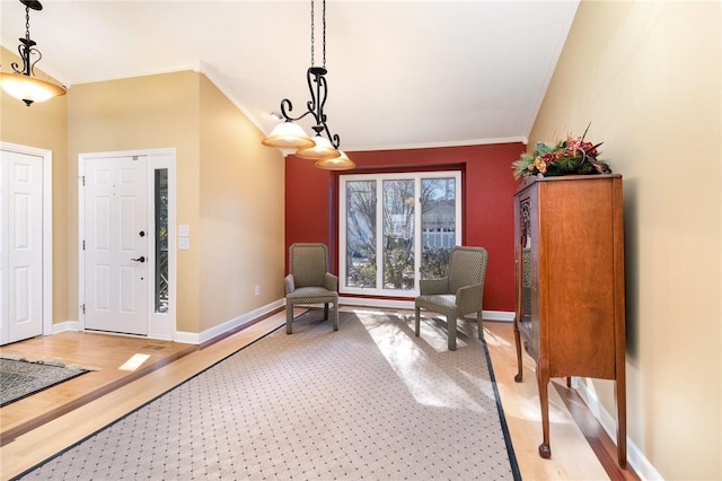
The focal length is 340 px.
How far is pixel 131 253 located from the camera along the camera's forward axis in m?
3.87

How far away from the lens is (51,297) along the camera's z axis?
3930 mm

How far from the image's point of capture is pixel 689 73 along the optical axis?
1318 mm

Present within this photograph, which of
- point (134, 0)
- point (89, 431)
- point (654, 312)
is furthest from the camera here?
point (134, 0)

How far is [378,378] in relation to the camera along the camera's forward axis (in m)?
2.82

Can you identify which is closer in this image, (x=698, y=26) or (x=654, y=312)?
(x=698, y=26)

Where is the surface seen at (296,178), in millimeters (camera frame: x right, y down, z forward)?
(-1052, -997, 5488)

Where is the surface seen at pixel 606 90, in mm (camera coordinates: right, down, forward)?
(1503, -916, 2074)

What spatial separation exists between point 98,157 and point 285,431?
12.8 ft

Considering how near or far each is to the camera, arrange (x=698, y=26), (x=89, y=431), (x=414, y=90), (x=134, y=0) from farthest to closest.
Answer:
(x=414, y=90) → (x=134, y=0) → (x=89, y=431) → (x=698, y=26)

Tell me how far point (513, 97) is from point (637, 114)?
218 cm

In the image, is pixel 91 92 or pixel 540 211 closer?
pixel 540 211

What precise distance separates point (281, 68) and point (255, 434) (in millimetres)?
3329

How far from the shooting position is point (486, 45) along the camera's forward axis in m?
2.95

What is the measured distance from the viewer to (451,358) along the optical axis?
326cm

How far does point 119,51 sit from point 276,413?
385cm

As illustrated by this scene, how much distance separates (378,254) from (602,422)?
3.68 metres

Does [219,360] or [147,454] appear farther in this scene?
[219,360]

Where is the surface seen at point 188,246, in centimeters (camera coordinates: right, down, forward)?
(-187, 7, 368)

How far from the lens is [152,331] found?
3.81 metres

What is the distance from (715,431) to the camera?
119 cm

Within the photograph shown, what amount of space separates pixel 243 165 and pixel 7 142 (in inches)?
90.9

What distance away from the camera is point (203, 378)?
280 centimetres
